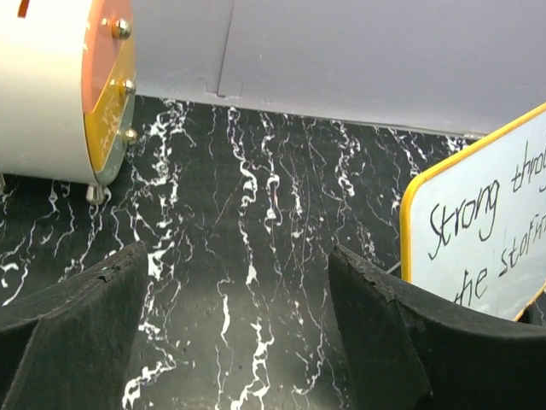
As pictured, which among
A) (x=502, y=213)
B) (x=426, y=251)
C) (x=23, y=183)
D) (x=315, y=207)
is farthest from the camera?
(x=315, y=207)

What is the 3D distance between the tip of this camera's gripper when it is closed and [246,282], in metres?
0.328

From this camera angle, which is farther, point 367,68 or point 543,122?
point 367,68

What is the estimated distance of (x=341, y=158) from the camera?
679mm

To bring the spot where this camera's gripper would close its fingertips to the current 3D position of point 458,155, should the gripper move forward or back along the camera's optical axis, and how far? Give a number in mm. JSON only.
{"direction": "forward", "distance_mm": 170}

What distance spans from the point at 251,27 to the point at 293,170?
24.9 cm

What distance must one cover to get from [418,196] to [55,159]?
354 mm

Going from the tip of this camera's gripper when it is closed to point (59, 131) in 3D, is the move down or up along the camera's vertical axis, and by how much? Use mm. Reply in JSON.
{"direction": "up", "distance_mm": 91}

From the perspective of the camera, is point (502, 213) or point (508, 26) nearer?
point (502, 213)

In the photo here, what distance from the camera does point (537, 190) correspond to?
1.474 ft

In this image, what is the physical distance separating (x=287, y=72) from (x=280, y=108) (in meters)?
0.070

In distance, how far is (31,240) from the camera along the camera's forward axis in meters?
0.422

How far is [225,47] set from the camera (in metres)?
0.636

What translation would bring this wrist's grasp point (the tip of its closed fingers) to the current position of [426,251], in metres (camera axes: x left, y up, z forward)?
(-0.141, -0.020, 0.167)

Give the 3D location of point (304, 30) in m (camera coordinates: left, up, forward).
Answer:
(-0.052, 0.298, 0.636)

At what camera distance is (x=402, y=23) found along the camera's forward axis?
65.3 centimetres

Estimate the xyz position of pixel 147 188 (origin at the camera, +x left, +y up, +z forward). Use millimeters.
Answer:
(182, 24, 520)

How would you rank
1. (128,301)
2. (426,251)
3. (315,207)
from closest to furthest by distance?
(128,301) < (426,251) < (315,207)

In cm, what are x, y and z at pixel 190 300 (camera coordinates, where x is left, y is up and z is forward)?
(9.9, -11.3, 43.1)

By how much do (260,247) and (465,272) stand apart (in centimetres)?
24.4

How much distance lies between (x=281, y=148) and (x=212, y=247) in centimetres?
24.8

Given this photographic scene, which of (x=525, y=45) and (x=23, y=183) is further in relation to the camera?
(x=525, y=45)

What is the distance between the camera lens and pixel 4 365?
55 millimetres

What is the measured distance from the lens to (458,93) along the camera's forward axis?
78.8 cm

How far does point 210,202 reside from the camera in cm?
53.4

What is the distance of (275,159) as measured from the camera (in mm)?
630

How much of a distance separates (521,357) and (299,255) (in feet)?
1.538
